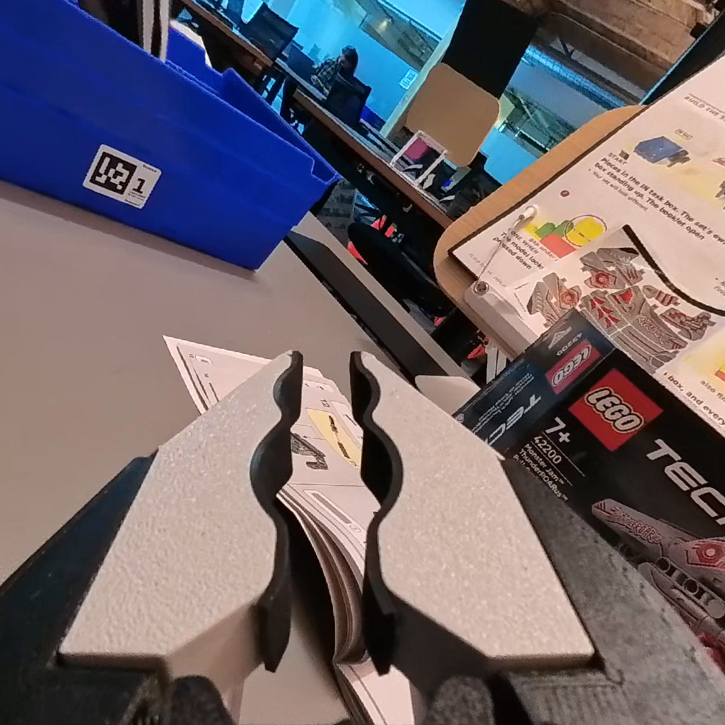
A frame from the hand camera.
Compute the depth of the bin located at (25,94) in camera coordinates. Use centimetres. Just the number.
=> 27.1
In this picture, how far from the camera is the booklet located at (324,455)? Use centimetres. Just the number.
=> 28.1
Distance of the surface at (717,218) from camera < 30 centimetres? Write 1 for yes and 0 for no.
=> 0
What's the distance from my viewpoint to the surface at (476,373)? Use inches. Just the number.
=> 71.5
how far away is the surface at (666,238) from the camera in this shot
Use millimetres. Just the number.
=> 415
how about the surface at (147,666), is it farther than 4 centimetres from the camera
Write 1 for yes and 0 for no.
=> 1
